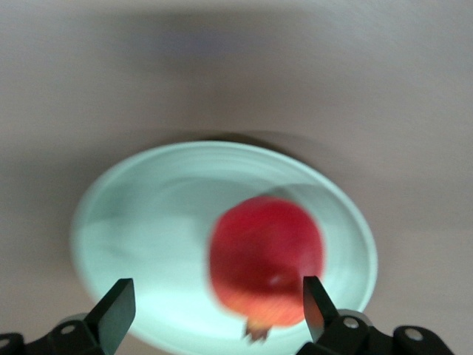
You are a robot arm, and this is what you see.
1. Suppose someone pokes the green plate at pixel (140, 222) so it slides left in the picture; does it go away from the centre or toward the centre of the frame?
away from the centre
2. To drag the green plate at pixel (140, 222) away from the centre of the photo, which way should it be pulled, right or left?
left
